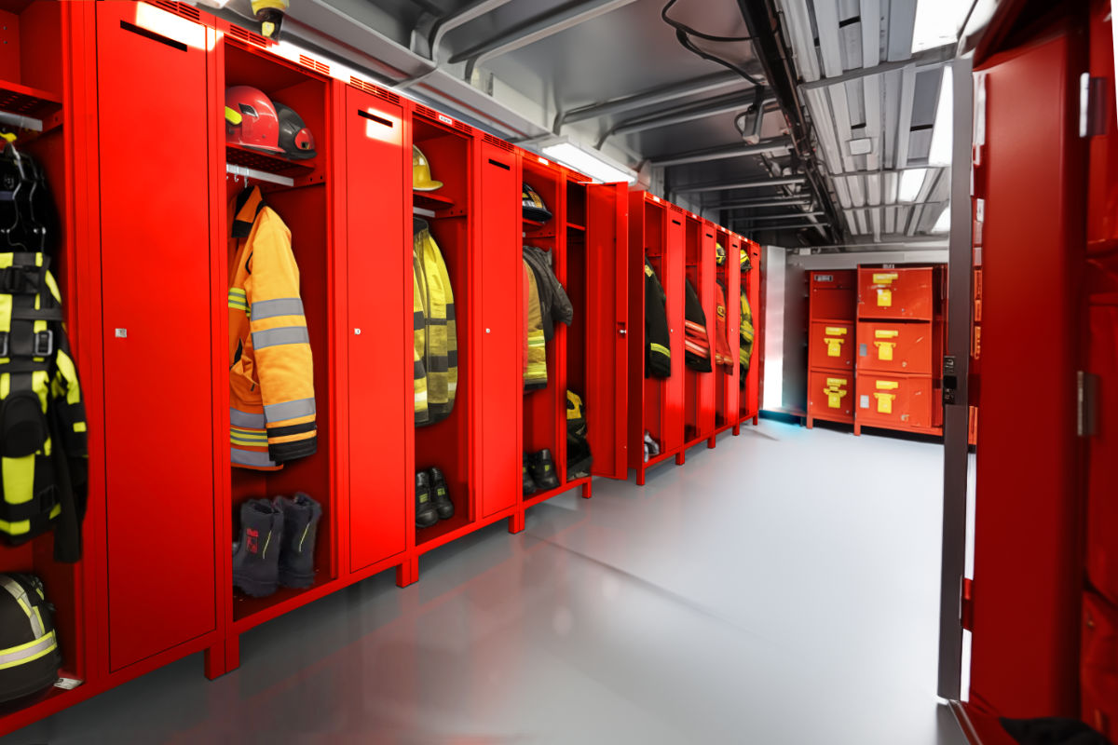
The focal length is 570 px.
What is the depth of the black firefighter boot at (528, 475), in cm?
383.8
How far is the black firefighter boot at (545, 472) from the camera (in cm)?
388.9
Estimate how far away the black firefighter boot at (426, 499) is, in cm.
316.6
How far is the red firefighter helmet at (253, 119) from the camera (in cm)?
221.5
